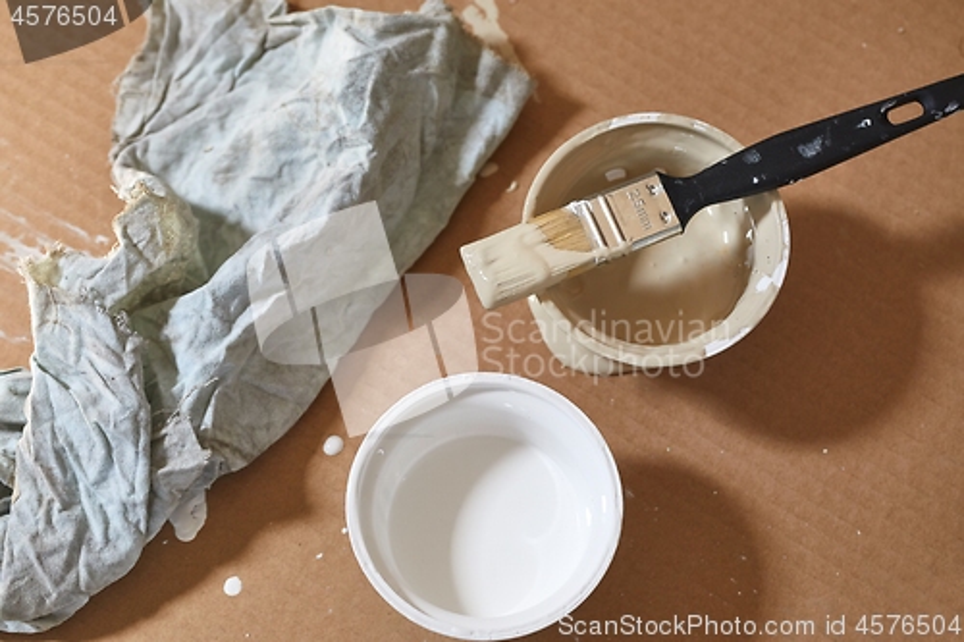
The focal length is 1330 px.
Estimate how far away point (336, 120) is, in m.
0.58
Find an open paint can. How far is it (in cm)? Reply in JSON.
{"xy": [484, 506], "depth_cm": 55.5}
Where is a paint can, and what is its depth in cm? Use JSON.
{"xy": [668, 272], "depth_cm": 56.3}
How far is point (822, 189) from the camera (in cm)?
59.8
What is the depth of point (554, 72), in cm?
61.2
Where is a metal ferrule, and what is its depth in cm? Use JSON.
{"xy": [627, 216], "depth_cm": 51.2}
